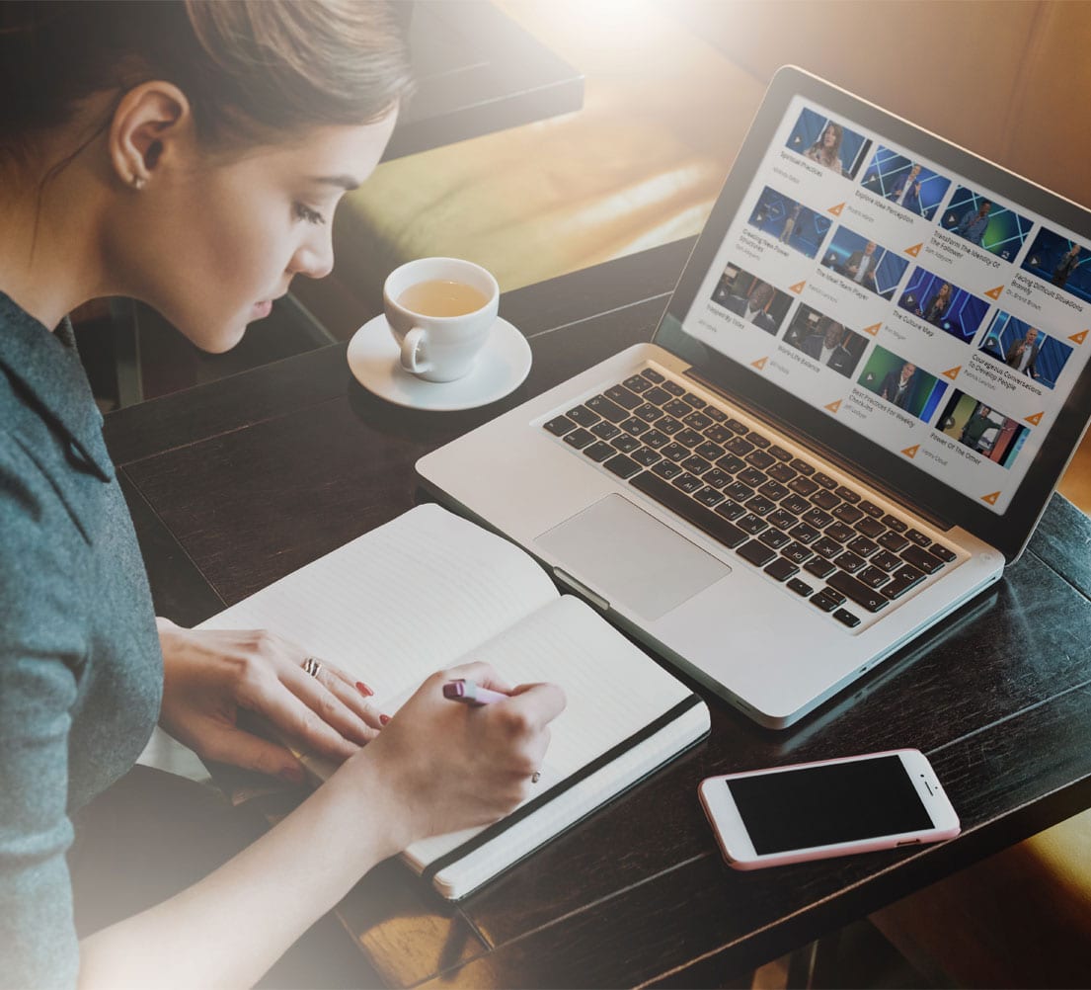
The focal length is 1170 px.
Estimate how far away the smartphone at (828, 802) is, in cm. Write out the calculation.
Opposite edges: (711, 827), (945, 792)
Physical span across the line of sight ≈ 14.2 cm
Span in pixels = √((945 − 711)² + (827 − 792)²) = 237 px
Distance = focal length × physical span ÷ span in pixels = 1170 × 14.2 ÷ 237 = 70.1 cm
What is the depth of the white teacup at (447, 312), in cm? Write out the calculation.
Opposite edges: (440, 256), (440, 382)
Physical span across the line of sight ≈ 11.0 cm
Span in pixels = 382 − 256 = 126 px
Distance = focal length × physical span ÷ span in pixels = 1170 × 11.0 ÷ 126 = 102.1 cm
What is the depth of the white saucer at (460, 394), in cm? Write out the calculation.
Opposite edges: (346, 360), (532, 363)
Physical span across the line of sight ≈ 16.4 cm
Span in pixels = √((532 − 346)² + (363 − 360)²) = 186 px
Distance = focal length × physical span ÷ span in pixels = 1170 × 16.4 ÷ 186 = 103.2 cm
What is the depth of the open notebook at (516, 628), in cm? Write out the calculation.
Opposite edges: (348, 543), (585, 815)
Physical span across the line of sight ≈ 24.2 cm
Span in pixels = √((585 − 348)² + (815 − 543)²) = 361 px
Distance = focal length × physical span ÷ span in pixels = 1170 × 24.2 ÷ 361 = 78.4 cm
